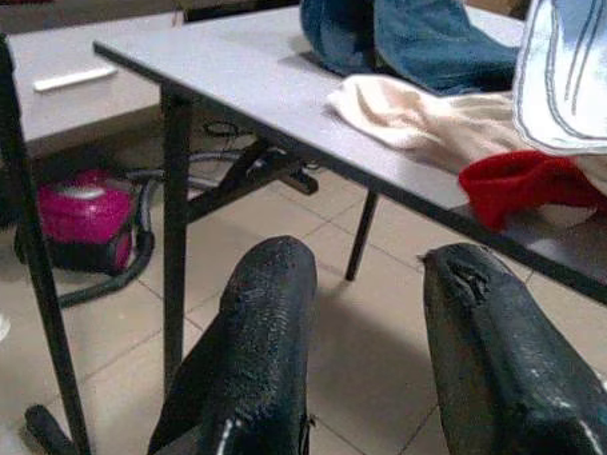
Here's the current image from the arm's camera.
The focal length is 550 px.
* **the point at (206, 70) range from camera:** 0.60 meters
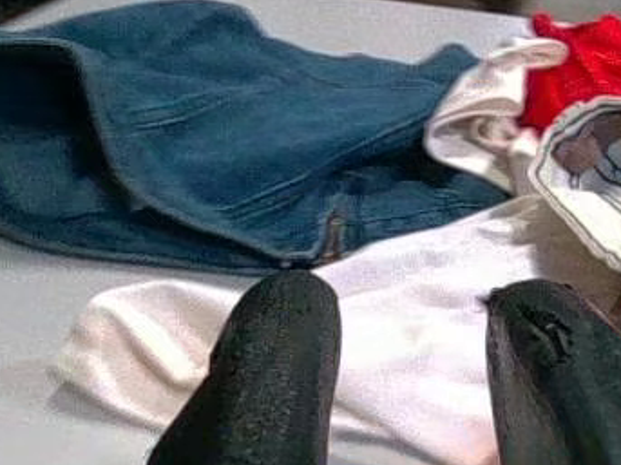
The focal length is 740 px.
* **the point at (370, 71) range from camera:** 0.56 meters
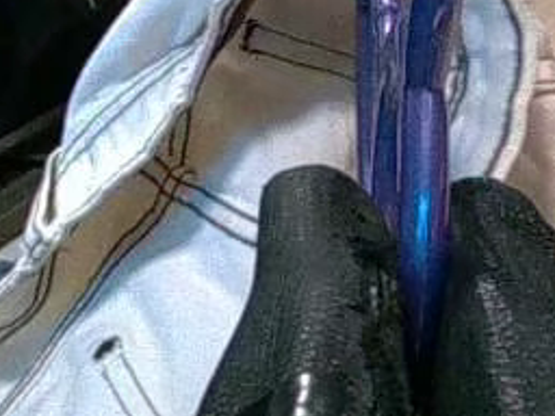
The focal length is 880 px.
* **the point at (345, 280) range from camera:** 0.07 meters
